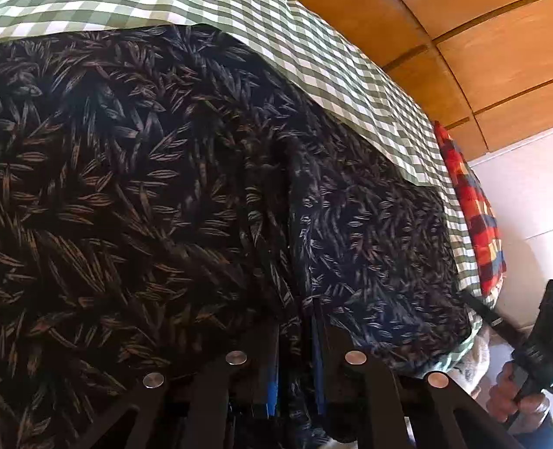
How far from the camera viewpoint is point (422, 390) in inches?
2.25

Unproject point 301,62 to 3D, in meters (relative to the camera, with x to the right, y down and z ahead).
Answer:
(0.021, -0.159, 0.228)

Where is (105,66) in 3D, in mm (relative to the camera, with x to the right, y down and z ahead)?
(-89, -81, 98)

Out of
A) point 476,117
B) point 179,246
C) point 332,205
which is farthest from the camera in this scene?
point 476,117

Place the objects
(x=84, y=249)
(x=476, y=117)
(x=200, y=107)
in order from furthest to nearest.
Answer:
(x=476, y=117)
(x=200, y=107)
(x=84, y=249)

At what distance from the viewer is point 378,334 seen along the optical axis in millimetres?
149

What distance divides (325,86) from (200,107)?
0.163 meters

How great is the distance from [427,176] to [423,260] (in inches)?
9.28

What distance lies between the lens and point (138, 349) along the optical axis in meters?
0.085

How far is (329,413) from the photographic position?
0.061 m

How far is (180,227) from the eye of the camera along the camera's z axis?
10.8 cm

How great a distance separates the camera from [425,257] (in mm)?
213

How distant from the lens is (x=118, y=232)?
0.091 metres

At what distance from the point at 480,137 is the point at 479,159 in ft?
0.731

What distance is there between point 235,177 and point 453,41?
2.228 ft

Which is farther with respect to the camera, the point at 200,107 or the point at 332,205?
the point at 332,205

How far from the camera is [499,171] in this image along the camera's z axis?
93.6 centimetres

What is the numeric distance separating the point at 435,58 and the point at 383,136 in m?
0.458

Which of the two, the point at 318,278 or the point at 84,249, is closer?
the point at 84,249

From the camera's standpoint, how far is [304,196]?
0.145 m

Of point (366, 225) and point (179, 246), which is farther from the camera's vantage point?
point (366, 225)

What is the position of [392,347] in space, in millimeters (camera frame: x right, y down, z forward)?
(76, 81, 152)

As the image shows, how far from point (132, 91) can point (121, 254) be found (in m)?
0.079
